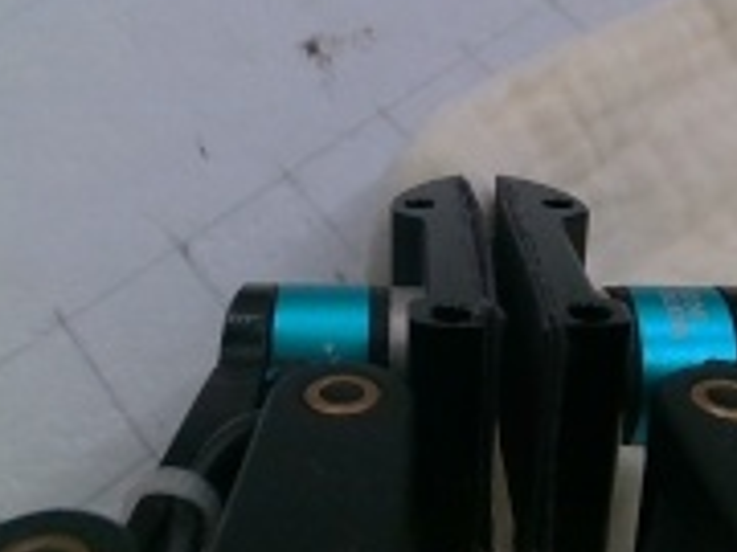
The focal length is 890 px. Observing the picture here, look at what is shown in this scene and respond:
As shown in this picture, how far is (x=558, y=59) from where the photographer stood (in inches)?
5.81

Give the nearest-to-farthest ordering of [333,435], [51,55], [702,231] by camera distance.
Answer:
[333,435], [702,231], [51,55]

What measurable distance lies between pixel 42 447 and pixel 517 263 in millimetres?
70

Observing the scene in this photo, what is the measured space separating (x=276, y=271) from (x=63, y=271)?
0.031 meters

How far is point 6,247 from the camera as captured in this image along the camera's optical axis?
0.438 ft

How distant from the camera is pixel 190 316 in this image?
129mm

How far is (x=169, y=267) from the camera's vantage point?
0.435 ft

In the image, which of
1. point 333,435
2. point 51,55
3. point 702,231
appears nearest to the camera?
point 333,435

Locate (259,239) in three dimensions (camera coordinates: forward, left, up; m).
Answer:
(0.135, 0.016, 0.006)

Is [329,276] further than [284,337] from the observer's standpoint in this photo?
Yes

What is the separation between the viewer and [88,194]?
0.138m

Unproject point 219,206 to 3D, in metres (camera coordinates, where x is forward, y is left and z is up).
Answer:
(0.138, 0.023, 0.011)

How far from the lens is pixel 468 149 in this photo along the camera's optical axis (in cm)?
12.9

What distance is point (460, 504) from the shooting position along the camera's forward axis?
0.082 meters

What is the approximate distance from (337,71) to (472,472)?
8.8 centimetres

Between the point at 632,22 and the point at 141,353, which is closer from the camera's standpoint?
the point at 141,353

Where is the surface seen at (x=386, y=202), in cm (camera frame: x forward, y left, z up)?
(13.7, -0.3, 1.2)

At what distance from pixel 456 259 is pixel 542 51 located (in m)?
0.078

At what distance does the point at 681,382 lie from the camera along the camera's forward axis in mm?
72

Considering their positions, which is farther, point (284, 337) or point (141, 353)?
point (141, 353)

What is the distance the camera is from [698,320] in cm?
8.0

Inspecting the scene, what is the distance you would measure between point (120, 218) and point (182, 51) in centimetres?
3.4
